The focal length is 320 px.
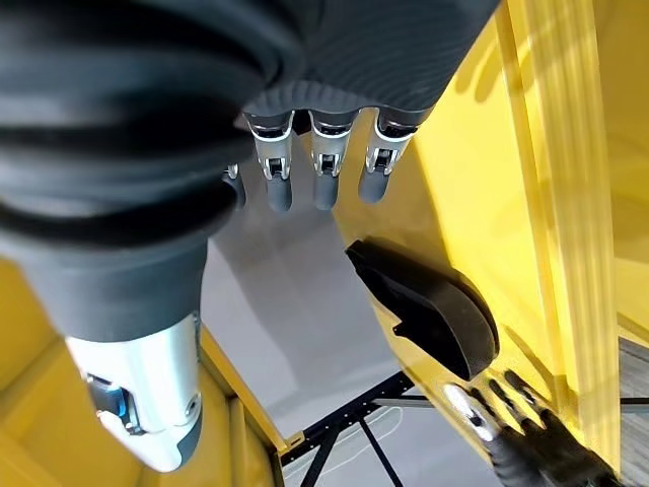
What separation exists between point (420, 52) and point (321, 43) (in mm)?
24

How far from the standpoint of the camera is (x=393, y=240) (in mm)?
458

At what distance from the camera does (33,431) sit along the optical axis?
0.693 feet

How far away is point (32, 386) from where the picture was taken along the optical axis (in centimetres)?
22.8

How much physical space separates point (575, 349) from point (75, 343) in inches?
13.18

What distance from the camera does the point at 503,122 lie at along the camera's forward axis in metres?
0.208

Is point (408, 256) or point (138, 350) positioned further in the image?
point (408, 256)

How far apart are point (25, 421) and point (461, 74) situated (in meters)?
0.371

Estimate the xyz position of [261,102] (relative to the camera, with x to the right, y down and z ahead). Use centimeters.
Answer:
(-1.3, -4.2, 8.6)

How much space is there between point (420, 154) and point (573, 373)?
23.5cm

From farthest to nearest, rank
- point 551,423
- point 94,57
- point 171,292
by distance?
point 551,423
point 171,292
point 94,57

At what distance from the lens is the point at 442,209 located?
1.044ft

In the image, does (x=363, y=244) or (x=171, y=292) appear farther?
(x=363, y=244)

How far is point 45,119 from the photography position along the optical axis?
42mm

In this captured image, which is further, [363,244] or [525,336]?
[363,244]

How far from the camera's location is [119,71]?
41 millimetres

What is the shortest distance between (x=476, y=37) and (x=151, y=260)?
0.086m

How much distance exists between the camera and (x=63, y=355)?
273 mm

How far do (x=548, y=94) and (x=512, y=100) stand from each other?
0.018 metres

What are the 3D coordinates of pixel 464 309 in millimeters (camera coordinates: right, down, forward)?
(166, 54, 342)

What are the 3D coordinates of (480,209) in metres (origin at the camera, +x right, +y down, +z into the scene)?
(0.144, -0.042, 0.270)

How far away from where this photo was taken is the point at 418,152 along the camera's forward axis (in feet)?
1.004

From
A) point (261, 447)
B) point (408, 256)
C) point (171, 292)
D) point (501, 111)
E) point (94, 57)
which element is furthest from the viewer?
point (261, 447)
